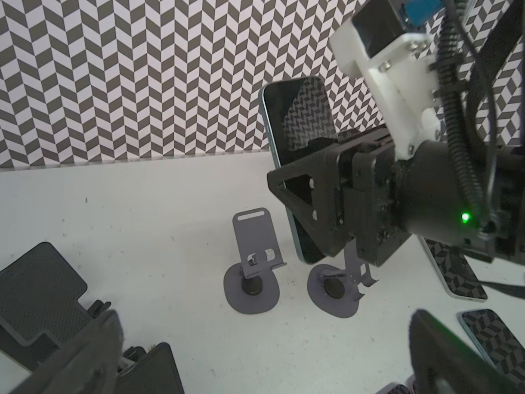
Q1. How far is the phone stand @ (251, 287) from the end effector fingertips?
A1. Approx. 35.3 cm

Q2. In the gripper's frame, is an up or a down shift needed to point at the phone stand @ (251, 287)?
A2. Down

